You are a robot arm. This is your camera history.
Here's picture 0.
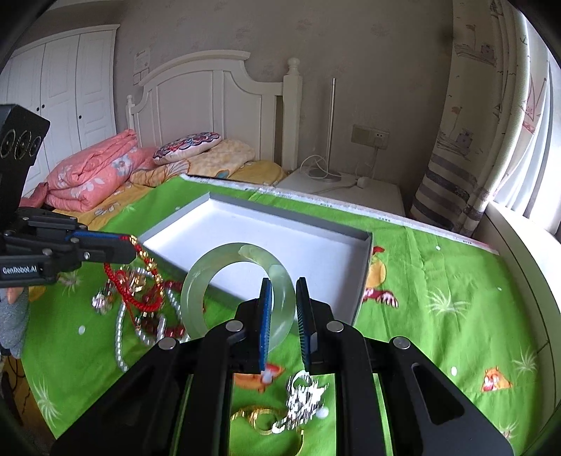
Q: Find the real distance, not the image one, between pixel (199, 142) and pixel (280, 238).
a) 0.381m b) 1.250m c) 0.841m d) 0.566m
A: c) 0.841m
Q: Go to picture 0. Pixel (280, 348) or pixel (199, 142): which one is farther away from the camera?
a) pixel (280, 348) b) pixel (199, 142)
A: b) pixel (199, 142)
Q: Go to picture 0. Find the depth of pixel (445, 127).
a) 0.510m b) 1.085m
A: a) 0.510m
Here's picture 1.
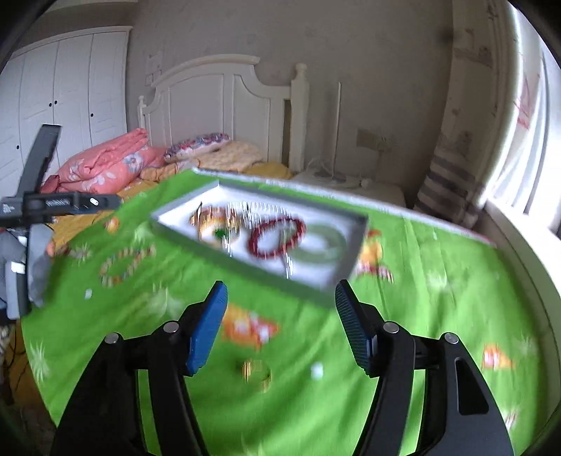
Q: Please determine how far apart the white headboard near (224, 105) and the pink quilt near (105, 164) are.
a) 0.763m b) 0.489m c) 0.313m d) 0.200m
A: a) 0.763m
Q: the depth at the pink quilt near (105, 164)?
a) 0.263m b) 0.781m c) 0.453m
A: b) 0.781m
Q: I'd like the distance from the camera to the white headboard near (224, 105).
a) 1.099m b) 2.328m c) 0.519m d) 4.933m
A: a) 1.099m
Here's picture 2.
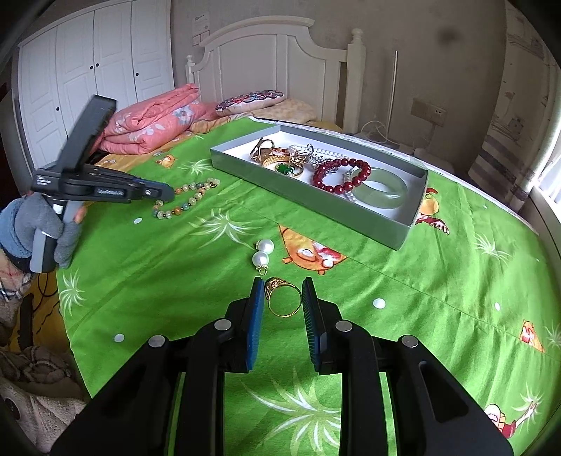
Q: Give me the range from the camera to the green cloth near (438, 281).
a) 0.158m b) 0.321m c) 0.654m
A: a) 0.158m
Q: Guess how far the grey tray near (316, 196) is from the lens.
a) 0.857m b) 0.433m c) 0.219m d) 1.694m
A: c) 0.219m
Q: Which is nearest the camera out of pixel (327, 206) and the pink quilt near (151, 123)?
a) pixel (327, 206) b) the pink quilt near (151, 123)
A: a) pixel (327, 206)
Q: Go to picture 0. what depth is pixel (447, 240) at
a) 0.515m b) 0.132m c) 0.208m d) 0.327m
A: d) 0.327m
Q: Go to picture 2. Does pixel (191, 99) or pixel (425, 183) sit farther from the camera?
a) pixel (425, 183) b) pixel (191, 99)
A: b) pixel (191, 99)
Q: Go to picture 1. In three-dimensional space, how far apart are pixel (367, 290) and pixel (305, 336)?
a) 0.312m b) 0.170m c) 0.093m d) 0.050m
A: c) 0.093m
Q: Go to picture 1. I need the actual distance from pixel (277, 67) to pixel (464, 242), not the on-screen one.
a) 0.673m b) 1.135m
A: b) 1.135m
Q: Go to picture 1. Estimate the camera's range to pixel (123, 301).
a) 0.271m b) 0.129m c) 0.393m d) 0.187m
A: d) 0.187m
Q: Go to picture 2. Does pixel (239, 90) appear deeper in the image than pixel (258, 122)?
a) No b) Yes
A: b) Yes
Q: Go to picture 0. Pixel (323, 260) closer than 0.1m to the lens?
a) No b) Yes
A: a) No
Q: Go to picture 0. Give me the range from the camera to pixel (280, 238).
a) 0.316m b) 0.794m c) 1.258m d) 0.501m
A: a) 0.316m
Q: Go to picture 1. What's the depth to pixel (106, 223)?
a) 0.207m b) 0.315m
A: b) 0.315m
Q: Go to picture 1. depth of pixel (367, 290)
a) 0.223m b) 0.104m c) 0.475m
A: a) 0.223m
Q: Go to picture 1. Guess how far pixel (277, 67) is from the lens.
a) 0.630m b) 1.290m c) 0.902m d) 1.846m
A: c) 0.902m
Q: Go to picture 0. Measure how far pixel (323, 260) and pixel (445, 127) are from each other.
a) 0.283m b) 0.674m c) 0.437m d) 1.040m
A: b) 0.674m
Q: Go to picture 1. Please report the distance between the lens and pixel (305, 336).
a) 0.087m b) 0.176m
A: b) 0.176m
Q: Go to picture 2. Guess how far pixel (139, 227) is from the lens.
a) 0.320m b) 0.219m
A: b) 0.219m
